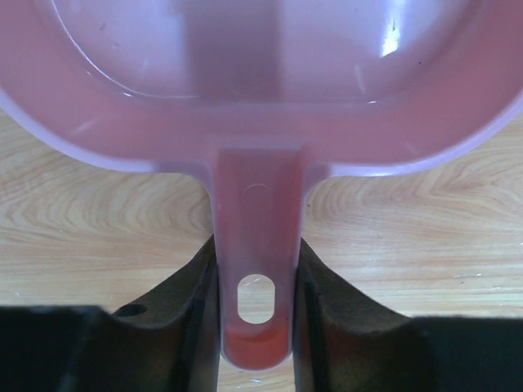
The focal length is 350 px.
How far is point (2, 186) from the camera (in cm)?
14.0
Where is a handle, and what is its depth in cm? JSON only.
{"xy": [258, 173], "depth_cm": 10.1}
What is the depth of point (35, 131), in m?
0.09
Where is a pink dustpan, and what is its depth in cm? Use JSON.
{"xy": [263, 95], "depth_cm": 11.4}
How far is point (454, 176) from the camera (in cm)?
13.6
